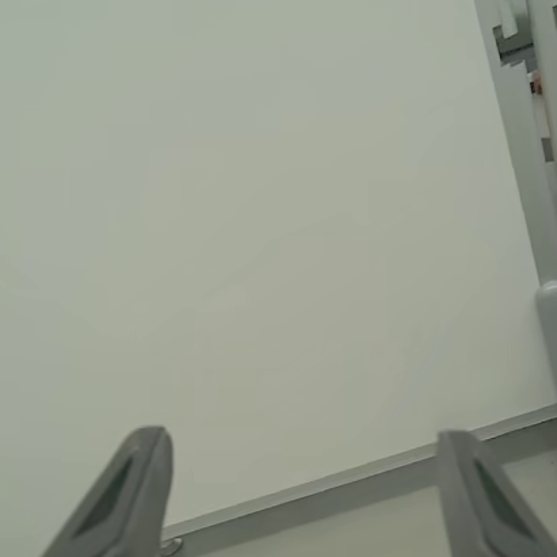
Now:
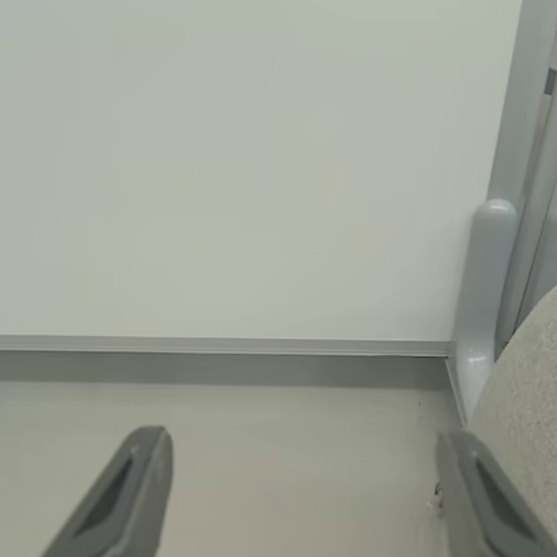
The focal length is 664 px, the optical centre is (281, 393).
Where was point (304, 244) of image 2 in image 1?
[408, 368]
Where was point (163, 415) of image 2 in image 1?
[341, 541]
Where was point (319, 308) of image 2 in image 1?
[438, 412]
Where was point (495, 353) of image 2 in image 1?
out of view
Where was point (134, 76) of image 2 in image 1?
[244, 296]
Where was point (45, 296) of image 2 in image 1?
[222, 475]
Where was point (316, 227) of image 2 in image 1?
[413, 352]
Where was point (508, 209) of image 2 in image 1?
out of view
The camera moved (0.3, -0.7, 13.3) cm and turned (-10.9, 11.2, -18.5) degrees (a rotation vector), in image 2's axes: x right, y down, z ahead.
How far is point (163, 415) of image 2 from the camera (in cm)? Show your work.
In image 1: (341, 541)
Lens distortion: small
Without the rotation = (341, 541) rotated by (10.9, -11.2, 18.5) degrees = (184, 405)
Disparity in x = 184 - 163 = 21 px
Pixels from centre = 184 - 281 = -97 px
Depth = (focal length * move right - pixels from centre * move ahead) / disparity = (664 * 0.3 - (-97) * 13.3) / 21 = (199.2 - (-1290.1)) / 21 = 1489.3 / 21 = 70.9 cm
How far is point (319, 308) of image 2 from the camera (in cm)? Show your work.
In image 1: (438, 412)
Lens distortion: small
Without the rotation = (438, 412) rotated by (10.9, -11.2, 18.5) degrees = (314, 315)
Disparity in y = 315 - 308 = 7 px, too small to triangulate
Estimated depth ≈ 65.4 cm
